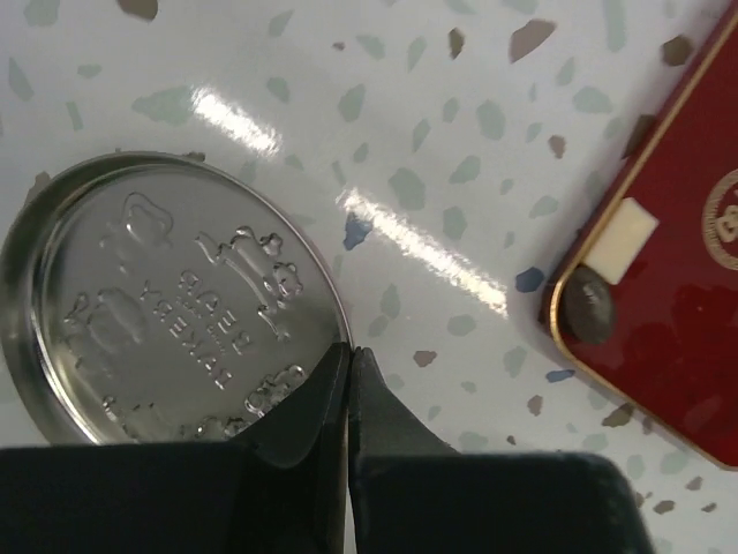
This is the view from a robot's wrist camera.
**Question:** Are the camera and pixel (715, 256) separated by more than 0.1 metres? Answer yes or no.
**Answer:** yes

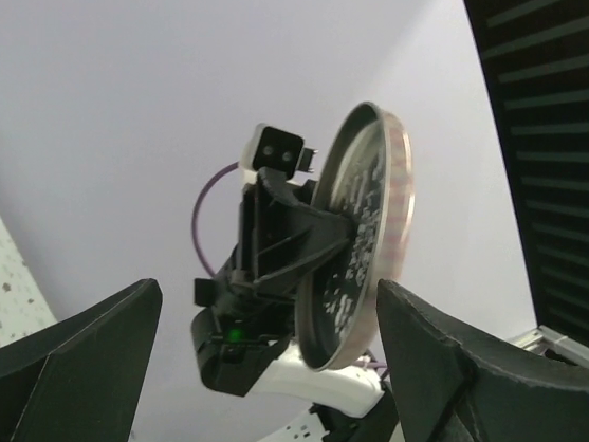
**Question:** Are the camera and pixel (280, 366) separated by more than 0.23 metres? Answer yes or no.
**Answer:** yes

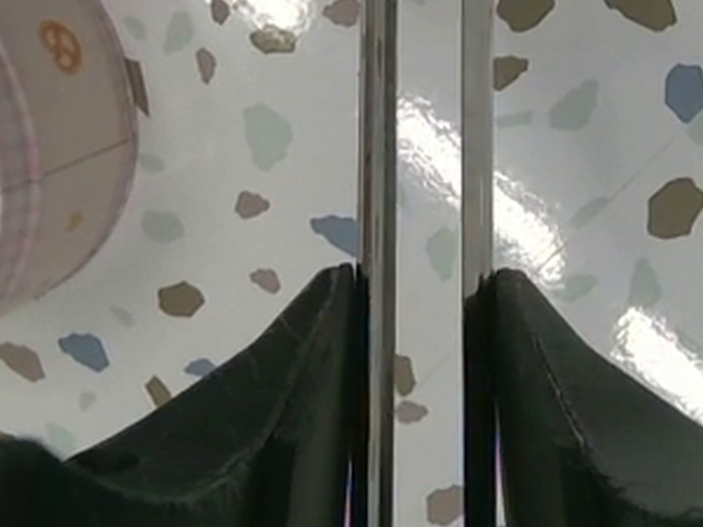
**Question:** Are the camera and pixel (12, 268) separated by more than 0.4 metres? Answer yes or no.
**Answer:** no

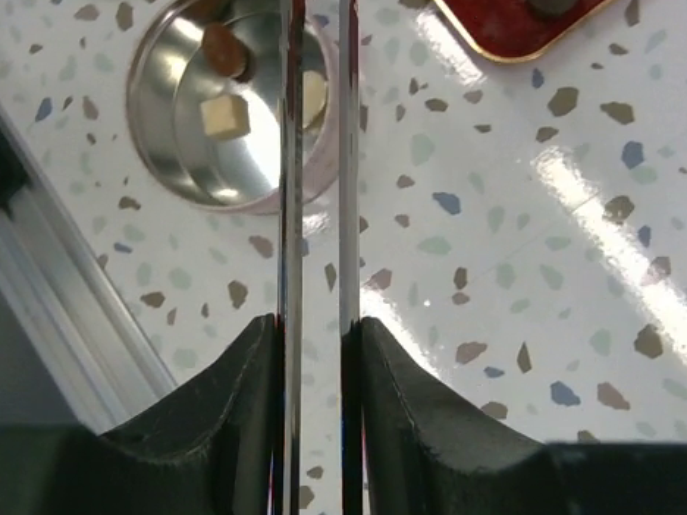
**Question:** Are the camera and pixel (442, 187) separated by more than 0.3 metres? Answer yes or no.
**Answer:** yes

